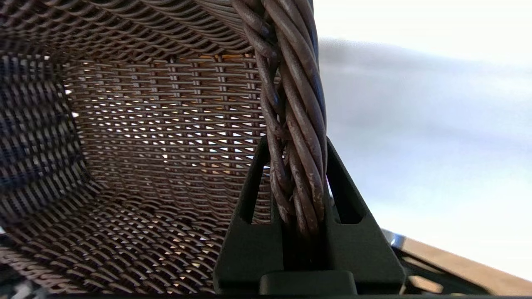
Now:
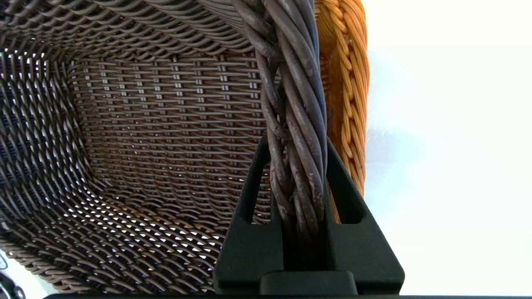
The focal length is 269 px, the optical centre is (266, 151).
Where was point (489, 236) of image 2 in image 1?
[361, 139]
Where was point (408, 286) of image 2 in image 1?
hidden
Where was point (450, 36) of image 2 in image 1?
out of view
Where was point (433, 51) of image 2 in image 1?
out of view
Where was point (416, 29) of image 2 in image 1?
out of view
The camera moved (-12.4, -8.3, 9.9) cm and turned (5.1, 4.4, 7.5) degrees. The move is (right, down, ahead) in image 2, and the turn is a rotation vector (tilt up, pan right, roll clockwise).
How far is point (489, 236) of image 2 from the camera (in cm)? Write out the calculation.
Same point in image 1: (361, 139)
Lens distortion: small
With the camera's turn undone = (361, 139) rotated by (-5.1, -4.4, -7.5) degrees = (337, 152)
Shift in x = 337 - 489 = -152 px
Pixels from centre = 337 - 266 = 71 px
Depth = (focal length * move right - pixels from centre * move ahead) / shift = (269 * (-12.4) - 71 * 9.9) / (-152) = (-3335.6 - 702.9) / (-152) = -4038.5 / (-152) = 26.6 cm
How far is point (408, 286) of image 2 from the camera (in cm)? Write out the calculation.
Same point in image 1: hidden, so can't triangulate
Depth: about 31.2 cm
